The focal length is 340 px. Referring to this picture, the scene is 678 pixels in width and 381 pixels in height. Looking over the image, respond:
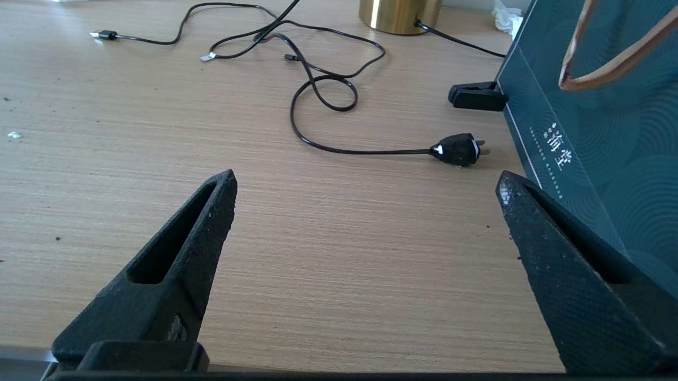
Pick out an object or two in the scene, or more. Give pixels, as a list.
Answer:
- dark green bag [599,133]

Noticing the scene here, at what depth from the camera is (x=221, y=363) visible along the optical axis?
21.3cm
